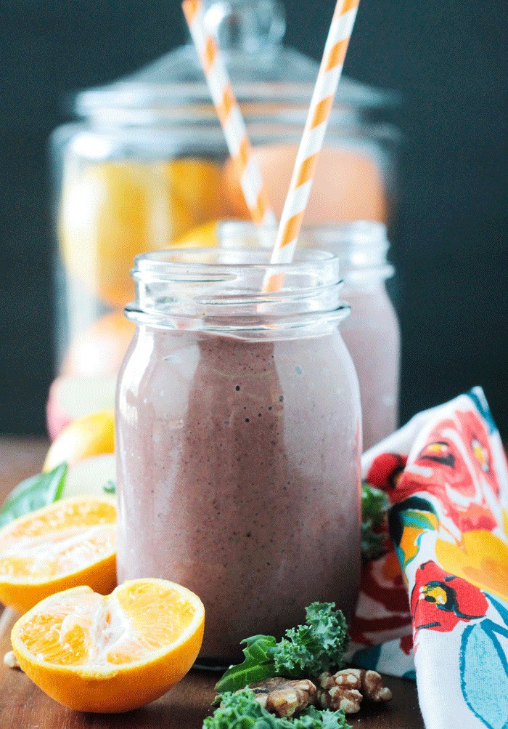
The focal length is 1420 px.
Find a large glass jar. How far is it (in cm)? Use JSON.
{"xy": [239, 438], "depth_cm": 46.1}
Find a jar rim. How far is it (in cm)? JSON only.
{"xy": [236, 291], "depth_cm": 48.0}
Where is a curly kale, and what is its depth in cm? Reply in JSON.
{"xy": [292, 650], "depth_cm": 44.8}
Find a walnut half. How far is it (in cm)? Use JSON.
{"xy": [350, 690], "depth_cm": 45.1}
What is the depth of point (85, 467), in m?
0.61
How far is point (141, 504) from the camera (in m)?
0.48
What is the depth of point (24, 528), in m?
0.54
